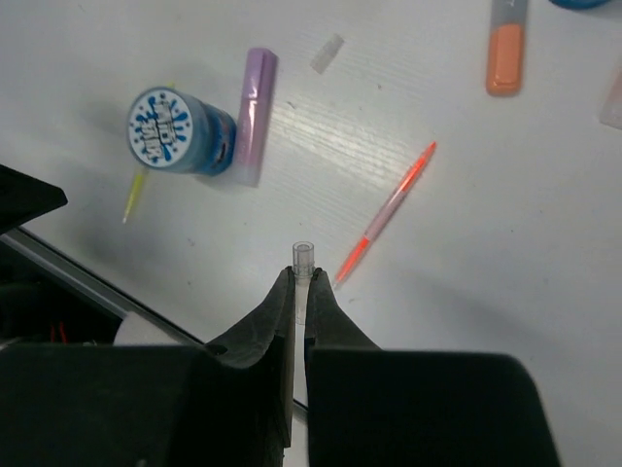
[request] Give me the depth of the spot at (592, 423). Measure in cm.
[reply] 28.1
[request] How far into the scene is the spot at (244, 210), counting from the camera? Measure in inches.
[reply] 13.7
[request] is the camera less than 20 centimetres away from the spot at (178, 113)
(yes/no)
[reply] no
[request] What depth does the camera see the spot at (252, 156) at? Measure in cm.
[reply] 33.1
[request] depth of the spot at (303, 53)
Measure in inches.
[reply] 12.7
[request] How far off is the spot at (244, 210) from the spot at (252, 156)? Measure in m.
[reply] 0.050
